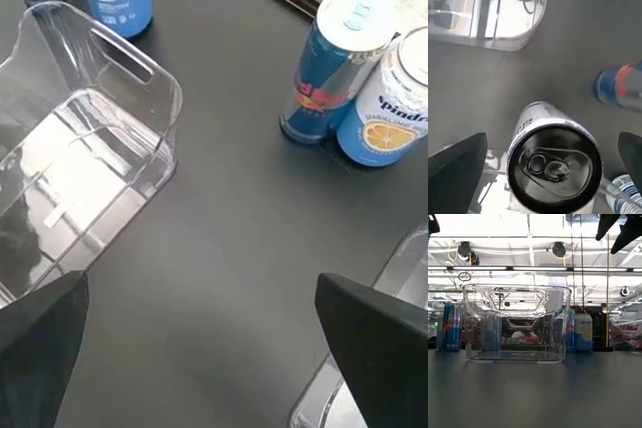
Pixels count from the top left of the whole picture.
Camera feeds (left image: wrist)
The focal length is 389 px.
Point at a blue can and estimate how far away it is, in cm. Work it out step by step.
Pixel: (326, 77)
Edge pixels: (300, 55), (366, 79)
Size in pixels = sqrt((366 - 300)^2 + (79 - 55)^2) = 70 px
True size ≈ 5.1 cm
Distance = focal length * true size / size in pixels = 389 * 5.1 / 70 = 28.3 cm
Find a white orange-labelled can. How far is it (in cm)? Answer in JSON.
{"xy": [409, 96], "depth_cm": 26.4}
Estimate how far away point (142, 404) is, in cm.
33.0
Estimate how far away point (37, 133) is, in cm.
41.5
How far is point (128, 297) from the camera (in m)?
0.356
